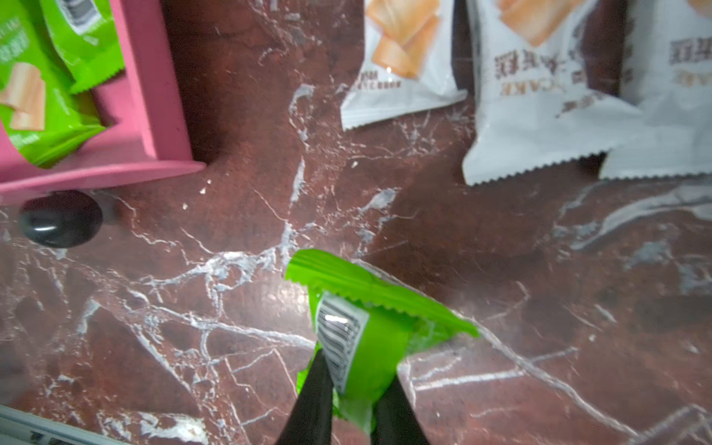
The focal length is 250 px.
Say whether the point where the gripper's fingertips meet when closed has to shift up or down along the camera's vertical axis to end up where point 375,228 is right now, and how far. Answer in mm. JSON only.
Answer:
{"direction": "up", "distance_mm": 46}

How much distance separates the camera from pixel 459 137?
113mm

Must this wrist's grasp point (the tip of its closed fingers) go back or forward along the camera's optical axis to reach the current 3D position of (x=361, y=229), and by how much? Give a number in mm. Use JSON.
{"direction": "forward", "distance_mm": 32}

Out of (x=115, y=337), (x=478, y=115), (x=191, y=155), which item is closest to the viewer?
(x=478, y=115)

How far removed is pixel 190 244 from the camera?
0.148m

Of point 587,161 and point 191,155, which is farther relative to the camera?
point 191,155

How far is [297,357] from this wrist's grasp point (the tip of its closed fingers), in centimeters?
6.0

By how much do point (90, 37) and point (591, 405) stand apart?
10.88 inches

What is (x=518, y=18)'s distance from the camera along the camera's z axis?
0.287 feet

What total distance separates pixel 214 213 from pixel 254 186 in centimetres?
2.9

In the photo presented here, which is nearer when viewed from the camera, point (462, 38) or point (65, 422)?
point (462, 38)

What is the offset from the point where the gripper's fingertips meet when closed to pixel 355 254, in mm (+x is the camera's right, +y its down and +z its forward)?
(2, -34, 34)

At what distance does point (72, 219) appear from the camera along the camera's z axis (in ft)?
0.433

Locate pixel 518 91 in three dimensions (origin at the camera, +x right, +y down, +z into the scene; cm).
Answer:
(6.0, -4.2, 8.8)

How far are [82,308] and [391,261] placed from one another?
21.4 cm

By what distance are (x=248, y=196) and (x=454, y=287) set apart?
0.115 metres

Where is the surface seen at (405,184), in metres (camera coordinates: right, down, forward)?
(0.027, -0.015, 0.120)

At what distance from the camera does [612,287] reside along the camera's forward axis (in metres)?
0.107

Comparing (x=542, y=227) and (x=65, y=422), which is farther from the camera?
(x=65, y=422)

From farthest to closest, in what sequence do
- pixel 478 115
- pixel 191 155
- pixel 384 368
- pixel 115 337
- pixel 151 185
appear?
pixel 115 337
pixel 151 185
pixel 191 155
pixel 478 115
pixel 384 368

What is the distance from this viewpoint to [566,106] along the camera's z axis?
3.39 inches

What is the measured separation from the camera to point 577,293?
110 millimetres

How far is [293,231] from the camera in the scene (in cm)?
13.5

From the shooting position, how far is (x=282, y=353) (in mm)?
144

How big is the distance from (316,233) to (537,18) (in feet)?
0.391

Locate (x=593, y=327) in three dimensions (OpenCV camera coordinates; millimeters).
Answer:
(108, 45, 110)

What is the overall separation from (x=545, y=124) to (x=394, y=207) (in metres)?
0.064
